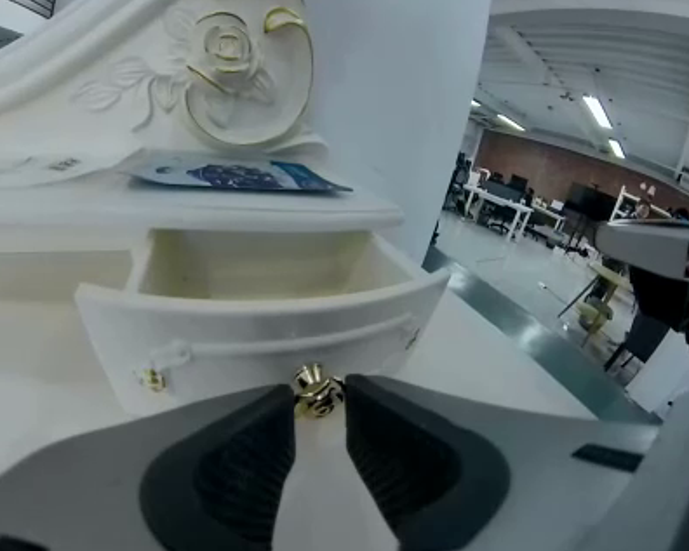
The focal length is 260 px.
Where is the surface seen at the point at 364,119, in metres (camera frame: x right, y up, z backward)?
(0.029, 0.202, -0.303)

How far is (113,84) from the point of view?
129 millimetres

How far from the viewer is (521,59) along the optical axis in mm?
2272

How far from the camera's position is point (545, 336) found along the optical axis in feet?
6.699

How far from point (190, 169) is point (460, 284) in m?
2.693

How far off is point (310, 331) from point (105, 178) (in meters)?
0.142

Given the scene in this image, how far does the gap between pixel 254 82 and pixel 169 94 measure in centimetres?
7.4

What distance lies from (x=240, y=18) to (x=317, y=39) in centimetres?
10.7

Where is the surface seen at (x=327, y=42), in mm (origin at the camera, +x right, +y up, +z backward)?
(-13, 261, -228)

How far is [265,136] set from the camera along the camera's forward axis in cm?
21.2

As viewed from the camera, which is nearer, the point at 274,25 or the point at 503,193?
the point at 274,25

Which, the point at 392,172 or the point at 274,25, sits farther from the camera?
the point at 392,172

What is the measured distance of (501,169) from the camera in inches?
184.40

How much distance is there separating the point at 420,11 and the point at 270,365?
443 mm

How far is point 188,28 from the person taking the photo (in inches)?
5.12

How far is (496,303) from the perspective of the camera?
235.8 cm

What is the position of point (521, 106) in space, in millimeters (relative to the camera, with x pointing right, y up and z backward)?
(3062, 2745, -3478)

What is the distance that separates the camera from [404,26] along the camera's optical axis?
10.01 inches

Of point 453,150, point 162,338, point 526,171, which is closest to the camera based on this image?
point 162,338

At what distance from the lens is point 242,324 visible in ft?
0.307

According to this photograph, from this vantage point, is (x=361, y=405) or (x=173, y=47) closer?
(x=361, y=405)

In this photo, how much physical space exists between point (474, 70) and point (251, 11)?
378mm

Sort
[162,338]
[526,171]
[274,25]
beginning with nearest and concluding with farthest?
[162,338], [274,25], [526,171]
